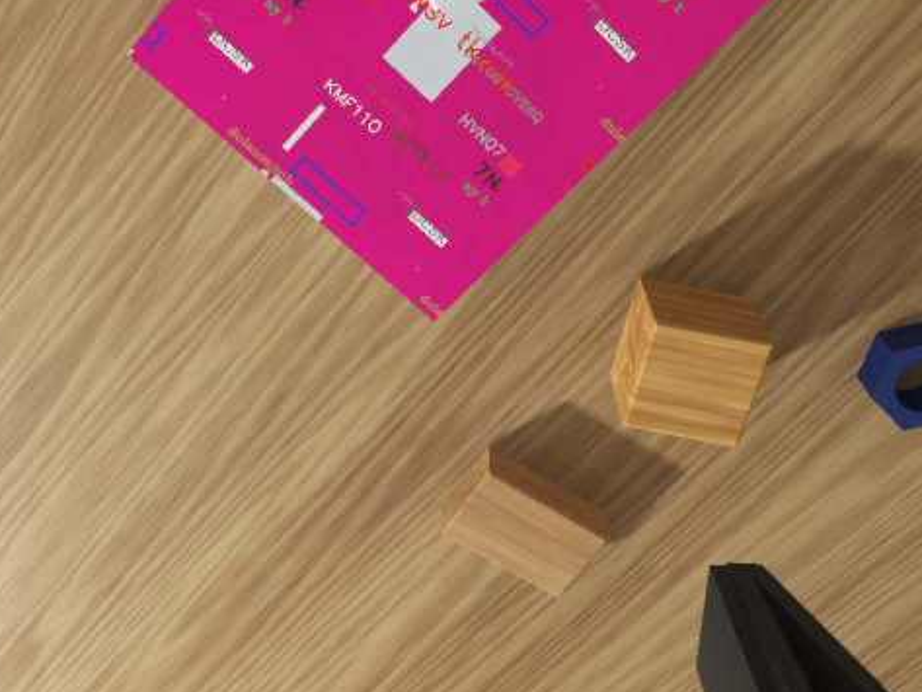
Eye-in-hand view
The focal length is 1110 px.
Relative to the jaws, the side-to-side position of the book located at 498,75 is 3.4cm right.
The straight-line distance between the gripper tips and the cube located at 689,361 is 26.6cm.
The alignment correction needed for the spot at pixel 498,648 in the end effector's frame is 4.2cm right and 23.4cm down.
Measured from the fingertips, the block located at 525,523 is 30.6cm away.
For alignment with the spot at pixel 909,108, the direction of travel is right.
